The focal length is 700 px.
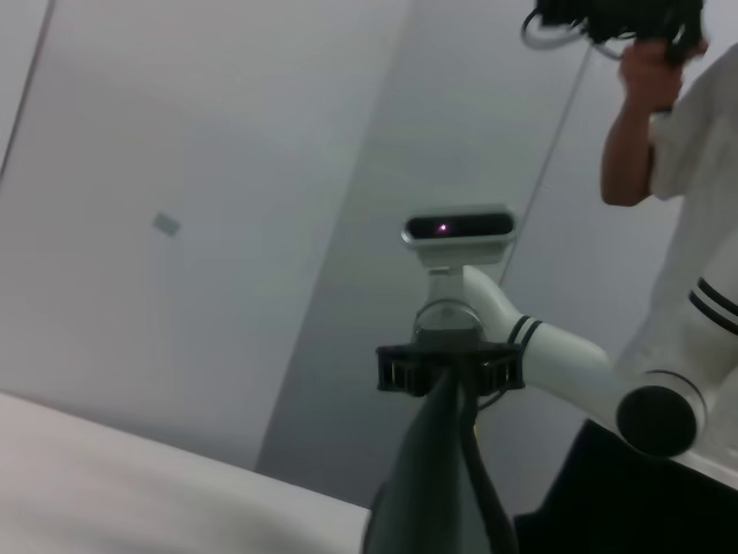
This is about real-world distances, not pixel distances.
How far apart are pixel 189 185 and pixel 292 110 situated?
15.9 cm

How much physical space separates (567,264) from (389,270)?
0.373 m

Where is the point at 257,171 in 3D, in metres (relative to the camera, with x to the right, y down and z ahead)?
(-0.131, -0.137, 0.888)

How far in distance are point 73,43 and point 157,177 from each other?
17.4cm

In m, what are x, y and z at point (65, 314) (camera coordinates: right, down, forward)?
(-0.362, 0.042, 0.867)

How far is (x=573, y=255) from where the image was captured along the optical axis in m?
1.432

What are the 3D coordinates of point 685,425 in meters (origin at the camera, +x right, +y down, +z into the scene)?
(0.262, 0.117, 0.573)

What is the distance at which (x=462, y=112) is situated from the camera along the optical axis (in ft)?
4.289

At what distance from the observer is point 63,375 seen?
2.881ft

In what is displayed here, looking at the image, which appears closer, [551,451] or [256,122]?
[256,122]

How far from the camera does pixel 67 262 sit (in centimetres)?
85.7

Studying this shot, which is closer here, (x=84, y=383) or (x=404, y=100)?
(x=84, y=383)

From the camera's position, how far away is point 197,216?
0.881 m

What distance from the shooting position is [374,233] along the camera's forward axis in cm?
133.6

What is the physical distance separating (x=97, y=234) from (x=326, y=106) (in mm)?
324

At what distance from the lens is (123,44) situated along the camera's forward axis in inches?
32.65

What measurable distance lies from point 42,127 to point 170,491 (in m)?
0.442

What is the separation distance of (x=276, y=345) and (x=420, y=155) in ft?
1.784

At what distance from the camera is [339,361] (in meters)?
1.372

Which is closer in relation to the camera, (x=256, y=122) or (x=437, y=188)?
(x=256, y=122)

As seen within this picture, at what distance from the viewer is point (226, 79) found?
0.860m
